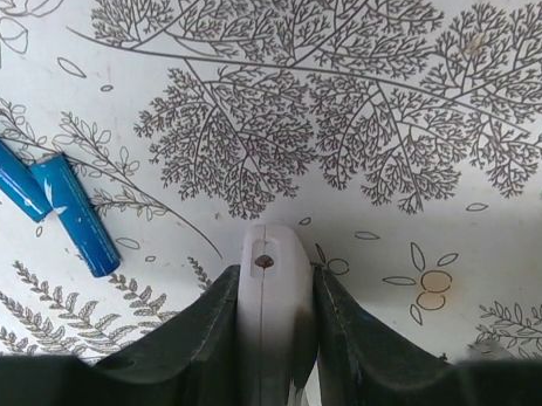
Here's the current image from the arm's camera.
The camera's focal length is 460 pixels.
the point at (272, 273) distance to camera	11.7 cm.
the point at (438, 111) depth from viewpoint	12.0 cm.
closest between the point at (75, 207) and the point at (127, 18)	The point at (127, 18).
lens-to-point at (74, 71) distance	13.5 cm.
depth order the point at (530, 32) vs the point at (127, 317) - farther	The point at (127, 317).
